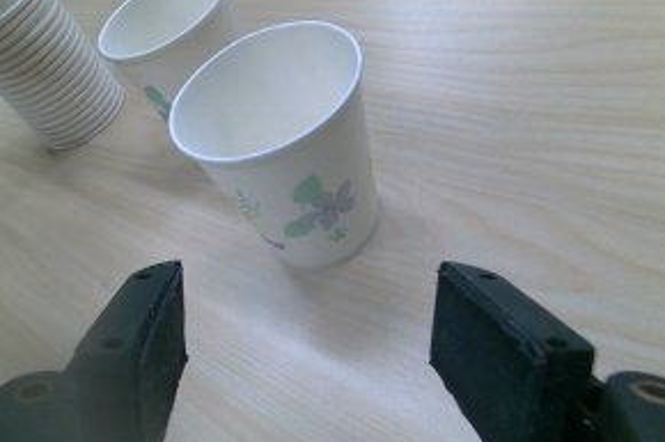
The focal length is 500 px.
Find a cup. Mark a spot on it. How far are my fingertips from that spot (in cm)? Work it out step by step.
Where the fingertips would meet: at (304, 305), depth ≈ 11.2 cm
Cup: at (267, 111), depth ≈ 21.0 cm
Ahead = object depth − fingertip depth = 21.0 − 11.2 = 9.8 cm
Right of the fingertips ≈ -0.8 cm
Down from the fingertips ≈ -7.5 cm
Total distance = √(ahead² + right² + down²) = √(9.8² + (-0.8)² + (-7.5)²) = 12.4 cm
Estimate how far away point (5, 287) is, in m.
0.30
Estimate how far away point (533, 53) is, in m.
0.24
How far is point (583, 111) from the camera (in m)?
0.21
